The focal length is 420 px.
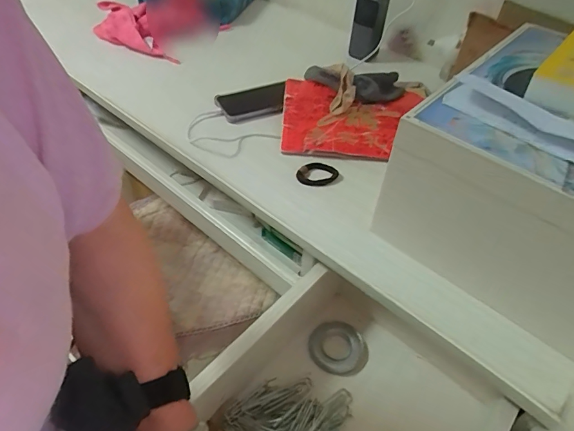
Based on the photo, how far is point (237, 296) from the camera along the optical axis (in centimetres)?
91.8

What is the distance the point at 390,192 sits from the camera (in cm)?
52.2

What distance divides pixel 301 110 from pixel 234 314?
1.482ft

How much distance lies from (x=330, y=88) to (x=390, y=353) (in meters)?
0.452

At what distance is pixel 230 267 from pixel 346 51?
1.853ft

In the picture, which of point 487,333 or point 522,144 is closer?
point 522,144

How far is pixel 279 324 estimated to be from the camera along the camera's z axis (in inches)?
25.29

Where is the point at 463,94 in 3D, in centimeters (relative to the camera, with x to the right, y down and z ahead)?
(19.2, -13.1, 45.3)

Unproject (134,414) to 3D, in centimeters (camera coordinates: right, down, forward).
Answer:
(-10.5, 13.7, 28.9)

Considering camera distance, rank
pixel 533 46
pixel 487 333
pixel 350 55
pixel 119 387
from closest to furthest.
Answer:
pixel 119 387
pixel 487 333
pixel 533 46
pixel 350 55

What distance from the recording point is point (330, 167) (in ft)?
2.152

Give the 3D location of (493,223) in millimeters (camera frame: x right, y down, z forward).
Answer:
(218, 8, 439)

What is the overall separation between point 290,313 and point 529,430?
0.336 metres

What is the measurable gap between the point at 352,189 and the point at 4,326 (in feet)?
1.696

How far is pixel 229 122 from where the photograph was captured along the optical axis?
2.404ft

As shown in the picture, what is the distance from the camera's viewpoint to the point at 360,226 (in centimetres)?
58.1

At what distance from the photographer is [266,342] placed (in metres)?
0.621

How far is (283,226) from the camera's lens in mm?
582

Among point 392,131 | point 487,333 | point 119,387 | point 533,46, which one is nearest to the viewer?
point 119,387

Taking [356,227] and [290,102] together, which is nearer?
[356,227]

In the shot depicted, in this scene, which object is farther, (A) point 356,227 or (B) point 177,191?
(B) point 177,191

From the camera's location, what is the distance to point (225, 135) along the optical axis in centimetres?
72.2

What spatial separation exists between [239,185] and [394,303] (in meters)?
0.276
